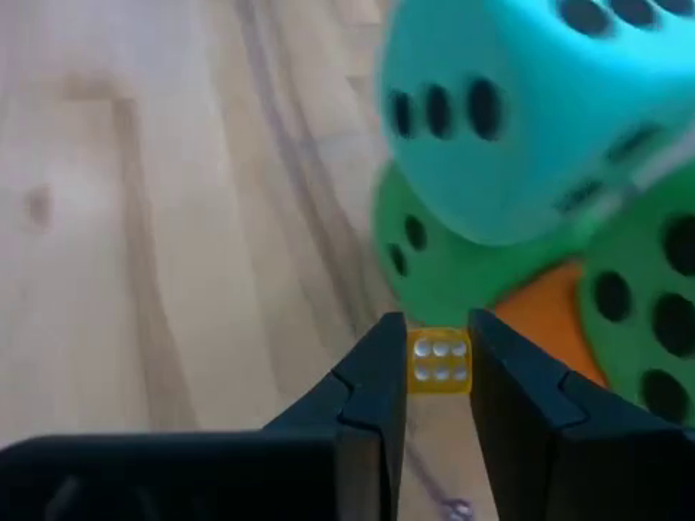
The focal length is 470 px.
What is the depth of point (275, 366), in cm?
22.1
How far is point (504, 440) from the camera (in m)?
0.083
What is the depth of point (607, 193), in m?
0.172
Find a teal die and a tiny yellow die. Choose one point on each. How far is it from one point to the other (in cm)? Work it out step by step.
Teal die: at (548, 102), depth ≈ 11.5 cm
Tiny yellow die: at (439, 363), depth ≈ 10.2 cm
Offset in the image plane ≈ 6.7 cm
Depth offset = 11.5 − 10.2 = 1.3 cm
Total distance = √(offset in the image plane² + depth offset²) = √(6.7² + 1.3²) = 6.8 cm
